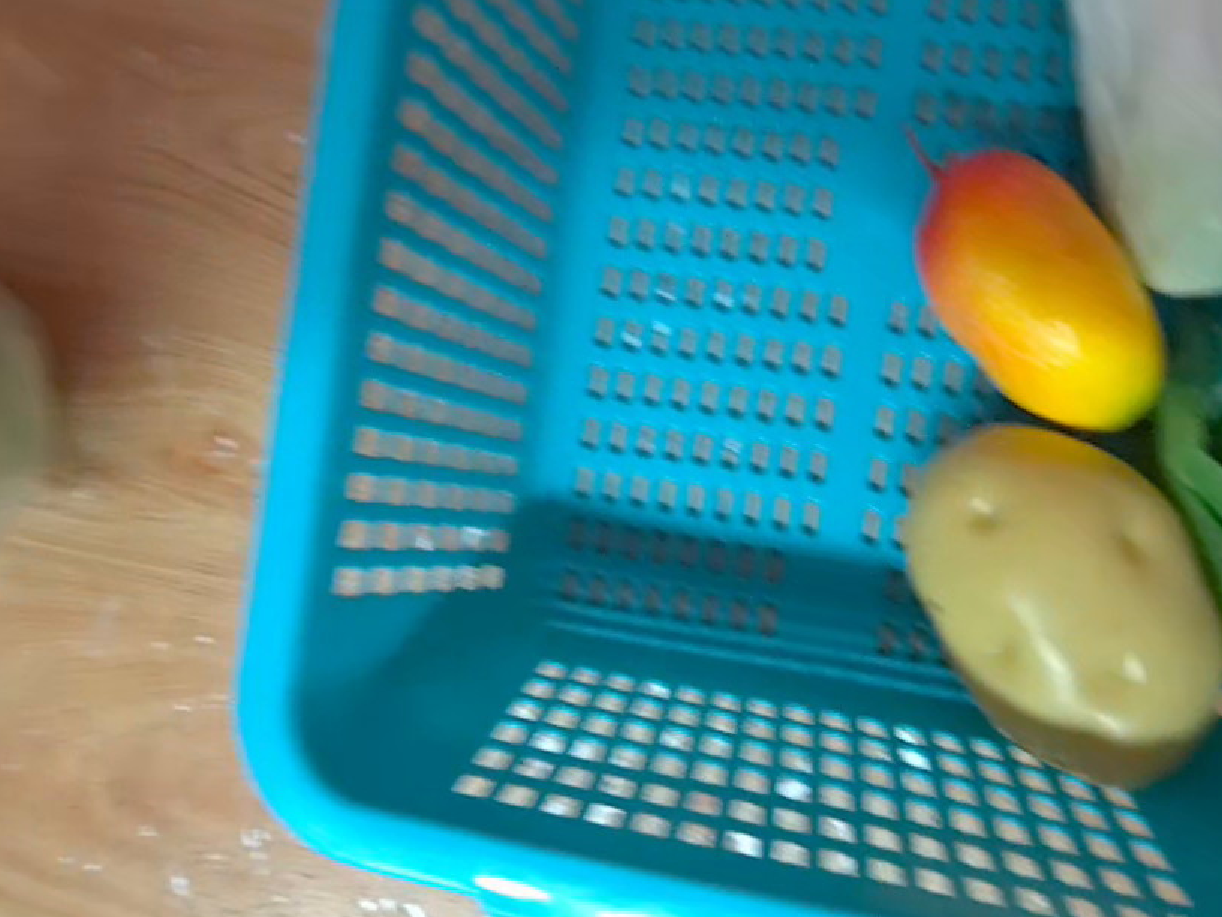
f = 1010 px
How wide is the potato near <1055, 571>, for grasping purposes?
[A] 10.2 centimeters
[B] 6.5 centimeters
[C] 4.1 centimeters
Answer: [B]
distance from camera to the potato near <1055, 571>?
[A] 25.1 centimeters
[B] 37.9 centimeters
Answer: [A]
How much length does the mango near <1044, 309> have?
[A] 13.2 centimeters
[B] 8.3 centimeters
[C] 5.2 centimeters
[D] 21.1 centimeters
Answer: [B]
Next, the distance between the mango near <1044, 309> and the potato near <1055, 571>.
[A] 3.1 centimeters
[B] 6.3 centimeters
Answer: [B]
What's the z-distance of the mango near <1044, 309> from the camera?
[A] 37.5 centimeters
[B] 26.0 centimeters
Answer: [B]
